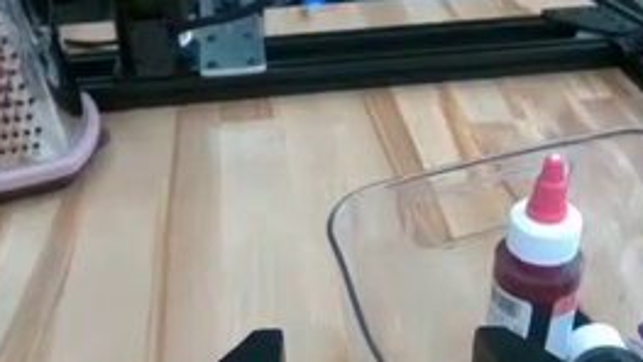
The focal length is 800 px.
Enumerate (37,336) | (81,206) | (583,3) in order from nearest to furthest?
1. (37,336)
2. (81,206)
3. (583,3)

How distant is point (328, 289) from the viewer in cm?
42.7

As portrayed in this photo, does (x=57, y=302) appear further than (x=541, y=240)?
Yes

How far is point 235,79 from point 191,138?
6.8 cm

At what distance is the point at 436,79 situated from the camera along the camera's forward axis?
2.068 ft

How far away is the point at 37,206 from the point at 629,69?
1.469ft

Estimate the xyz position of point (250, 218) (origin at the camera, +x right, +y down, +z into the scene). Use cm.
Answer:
(-4.3, 2.4, 48.3)

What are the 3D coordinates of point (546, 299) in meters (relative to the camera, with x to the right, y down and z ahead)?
(0.087, 0.046, 0.306)

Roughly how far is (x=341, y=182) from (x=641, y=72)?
26.5cm

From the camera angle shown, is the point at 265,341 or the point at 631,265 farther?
the point at 631,265

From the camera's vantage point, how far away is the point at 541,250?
300mm

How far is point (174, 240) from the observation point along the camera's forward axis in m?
0.47

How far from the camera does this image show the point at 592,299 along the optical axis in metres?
0.41

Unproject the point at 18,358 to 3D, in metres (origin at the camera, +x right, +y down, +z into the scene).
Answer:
(-0.151, 0.088, 0.390)

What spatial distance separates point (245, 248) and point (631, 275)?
214 mm

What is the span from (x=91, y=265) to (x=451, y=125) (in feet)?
0.88

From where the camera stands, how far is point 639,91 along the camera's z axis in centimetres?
60.1

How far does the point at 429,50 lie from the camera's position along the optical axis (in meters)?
0.66

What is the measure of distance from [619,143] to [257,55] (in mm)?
274

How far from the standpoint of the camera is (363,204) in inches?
19.47

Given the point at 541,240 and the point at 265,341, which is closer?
the point at 265,341

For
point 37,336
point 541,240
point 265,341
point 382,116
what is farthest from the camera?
point 382,116

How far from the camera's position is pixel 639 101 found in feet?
1.93
